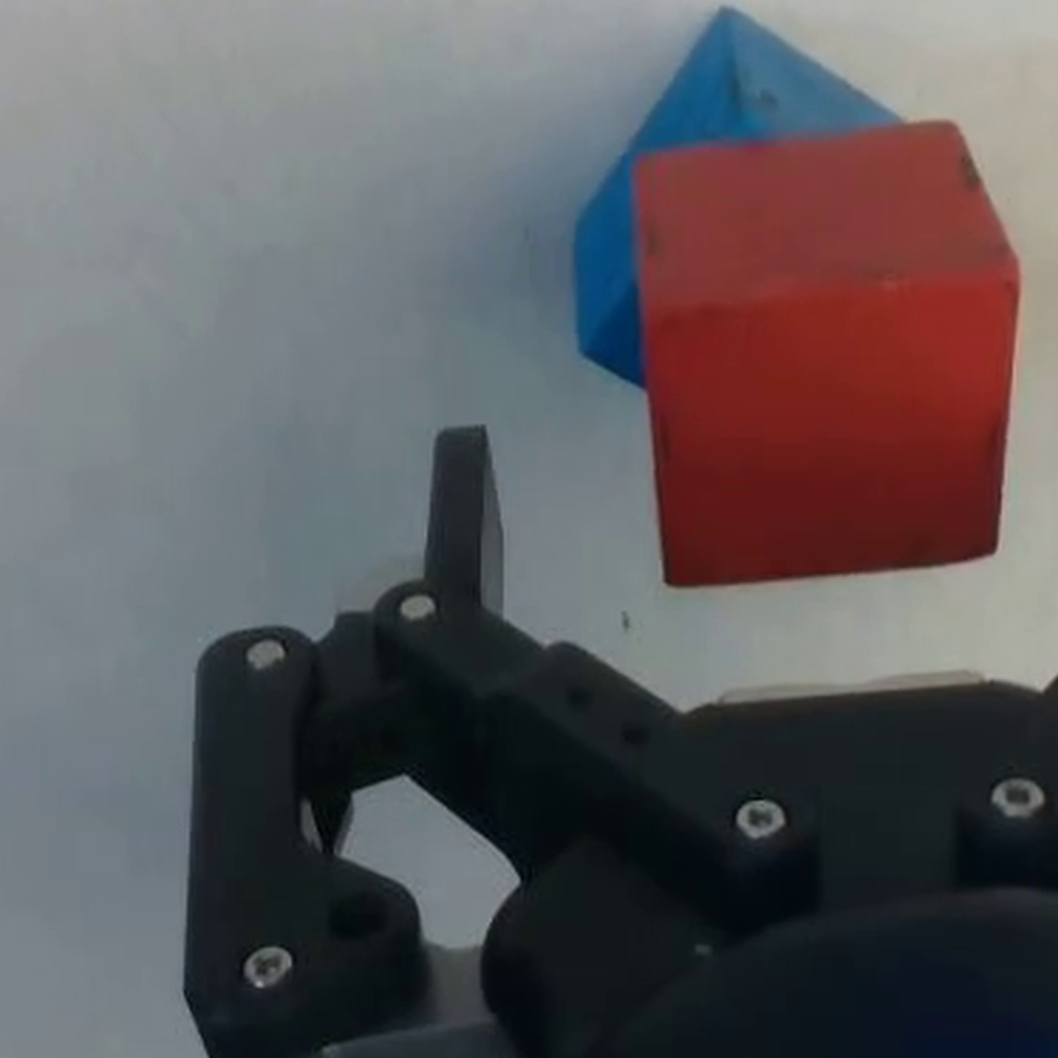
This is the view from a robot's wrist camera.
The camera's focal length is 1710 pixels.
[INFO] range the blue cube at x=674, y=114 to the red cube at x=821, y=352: 9.0 cm
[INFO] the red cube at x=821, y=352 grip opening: 4.8 cm
